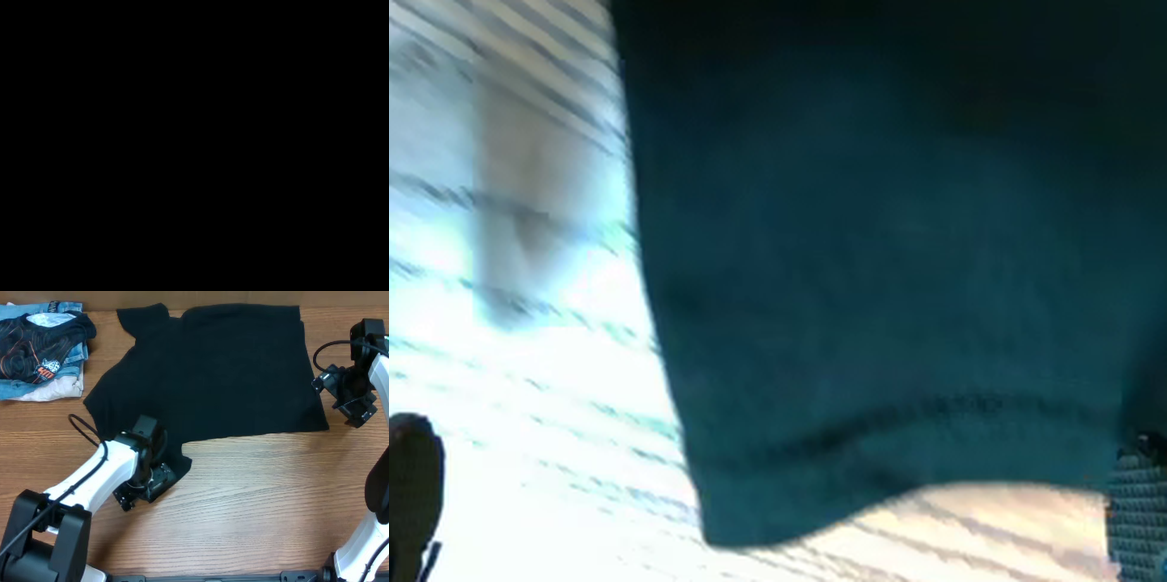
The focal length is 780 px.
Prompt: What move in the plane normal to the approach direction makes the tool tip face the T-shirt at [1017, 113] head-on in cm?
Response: 2.7cm right / 4.1cm up

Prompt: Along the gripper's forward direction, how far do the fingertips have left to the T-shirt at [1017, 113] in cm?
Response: ~1.0cm

